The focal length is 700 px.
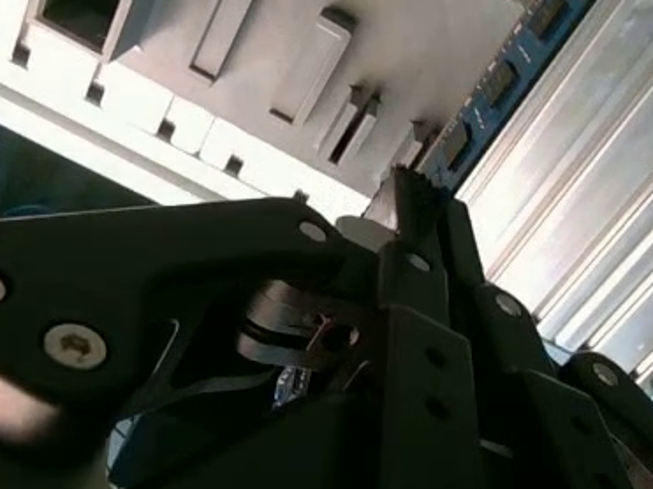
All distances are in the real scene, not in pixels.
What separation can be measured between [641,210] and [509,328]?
287 millimetres

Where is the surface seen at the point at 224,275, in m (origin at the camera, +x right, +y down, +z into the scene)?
(-0.015, 0.004, 0.102)

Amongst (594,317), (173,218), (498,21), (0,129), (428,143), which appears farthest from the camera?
(0,129)

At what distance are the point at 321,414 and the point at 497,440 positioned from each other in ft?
0.101

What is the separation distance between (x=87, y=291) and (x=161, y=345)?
1.8cm

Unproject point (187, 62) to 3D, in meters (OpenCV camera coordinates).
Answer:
(-0.066, -0.086, 0.339)

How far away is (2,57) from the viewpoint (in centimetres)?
36.7

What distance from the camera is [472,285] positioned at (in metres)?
0.131

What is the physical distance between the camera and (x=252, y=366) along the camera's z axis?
0.115 m

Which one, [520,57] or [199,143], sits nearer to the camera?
[520,57]

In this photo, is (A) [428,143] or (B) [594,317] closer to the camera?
(A) [428,143]

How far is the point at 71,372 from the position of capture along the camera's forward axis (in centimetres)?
7.4

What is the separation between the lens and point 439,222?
150mm

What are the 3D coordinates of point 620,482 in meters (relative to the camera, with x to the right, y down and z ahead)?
(0.037, 0.030, 0.085)

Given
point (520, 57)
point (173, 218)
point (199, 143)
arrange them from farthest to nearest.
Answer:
point (199, 143), point (520, 57), point (173, 218)

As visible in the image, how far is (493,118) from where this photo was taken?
0.150 metres

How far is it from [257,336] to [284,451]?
0.123ft

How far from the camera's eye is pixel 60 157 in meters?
1.301

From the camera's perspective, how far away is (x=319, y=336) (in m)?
0.115

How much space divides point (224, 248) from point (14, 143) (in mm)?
1323

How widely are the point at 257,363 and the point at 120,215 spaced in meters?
0.033

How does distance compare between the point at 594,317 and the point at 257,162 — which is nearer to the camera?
the point at 257,162

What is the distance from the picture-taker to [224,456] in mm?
74
